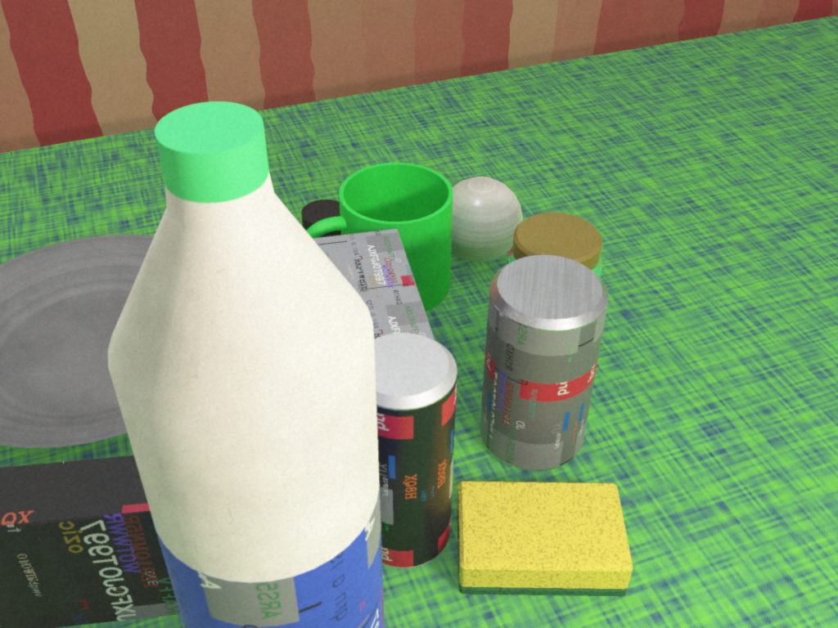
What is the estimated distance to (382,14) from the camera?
102.9 cm

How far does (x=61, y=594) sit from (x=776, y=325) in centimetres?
50.7

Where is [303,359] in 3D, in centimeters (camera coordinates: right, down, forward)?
(-3.5, 1.4, 27.7)

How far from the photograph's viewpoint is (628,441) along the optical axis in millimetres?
582

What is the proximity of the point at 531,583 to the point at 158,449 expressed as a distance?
0.873 feet

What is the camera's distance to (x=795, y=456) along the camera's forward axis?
1.881 feet

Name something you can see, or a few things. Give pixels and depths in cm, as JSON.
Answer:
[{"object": "ball", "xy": [484, 219], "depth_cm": 68.2}]

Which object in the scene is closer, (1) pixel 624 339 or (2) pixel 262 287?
(2) pixel 262 287

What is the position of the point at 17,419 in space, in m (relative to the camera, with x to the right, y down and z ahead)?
(-0.255, 0.067, 0.581)

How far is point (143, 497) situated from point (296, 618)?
0.427 feet

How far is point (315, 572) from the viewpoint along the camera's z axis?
0.330 m

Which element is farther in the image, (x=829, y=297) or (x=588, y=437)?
(x=829, y=297)

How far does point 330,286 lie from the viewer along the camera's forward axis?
289 millimetres

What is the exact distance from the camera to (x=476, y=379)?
0.625m

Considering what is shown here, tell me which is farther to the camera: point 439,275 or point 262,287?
point 439,275

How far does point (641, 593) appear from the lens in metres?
0.498

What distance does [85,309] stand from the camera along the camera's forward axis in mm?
674

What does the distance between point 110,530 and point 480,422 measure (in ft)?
0.774
